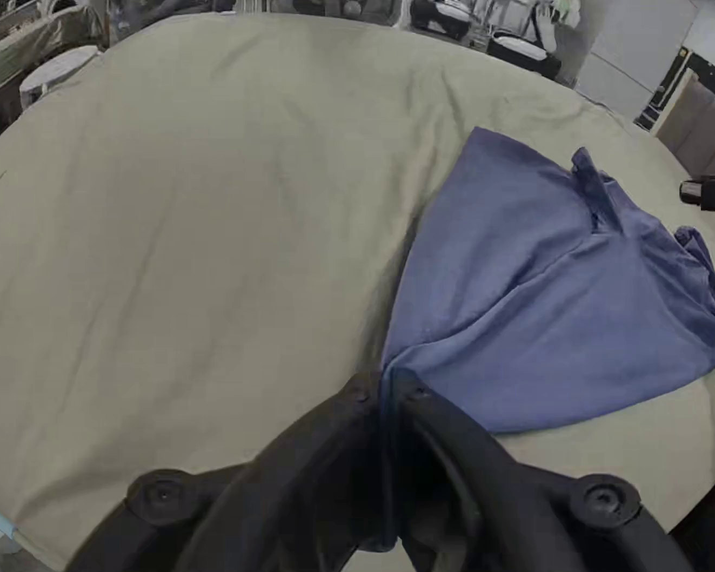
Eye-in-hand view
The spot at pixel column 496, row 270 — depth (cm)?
about 22.4 centimeters

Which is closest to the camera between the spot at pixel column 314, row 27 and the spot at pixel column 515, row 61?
the spot at pixel column 314, row 27

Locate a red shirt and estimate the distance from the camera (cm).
I can't answer that: there isn't a red shirt in the photo.

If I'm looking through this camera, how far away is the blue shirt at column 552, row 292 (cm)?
about 22.2 centimeters

